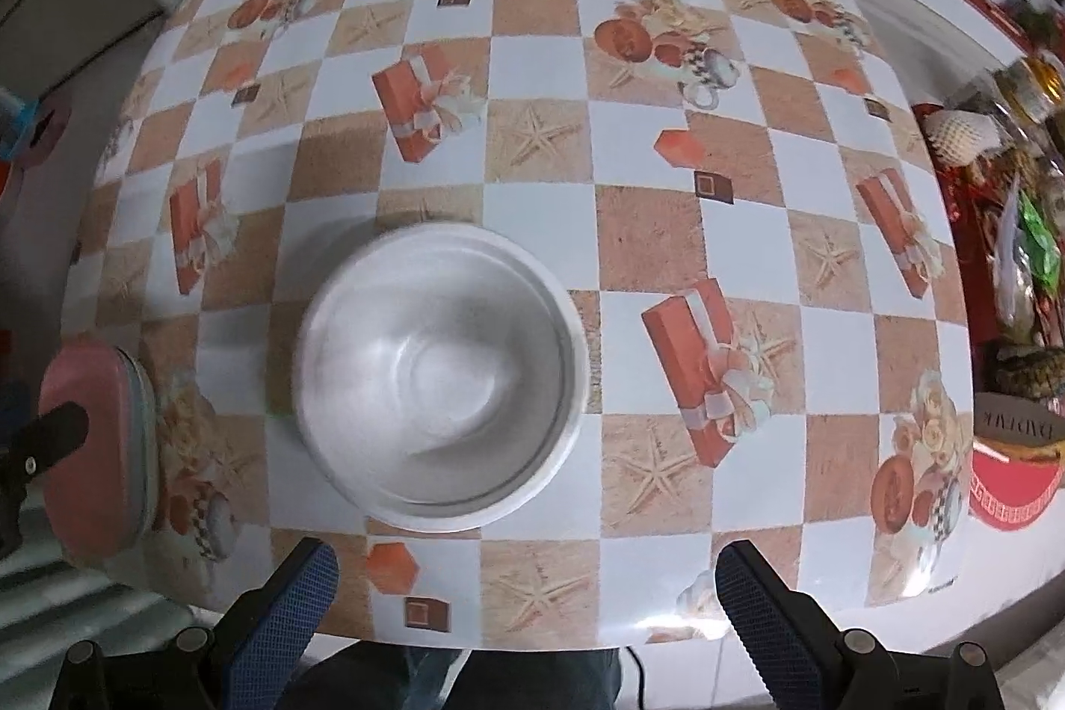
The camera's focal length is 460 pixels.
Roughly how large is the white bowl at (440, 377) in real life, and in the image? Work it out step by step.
Physical size ≈ 13.0 cm
Opposite edges: (340, 493), (539, 263)
Apparent size = √((539 − 340)² + (493 − 263)²) = 304 px
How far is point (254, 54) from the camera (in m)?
0.250
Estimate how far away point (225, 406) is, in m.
0.240
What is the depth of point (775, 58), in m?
0.245
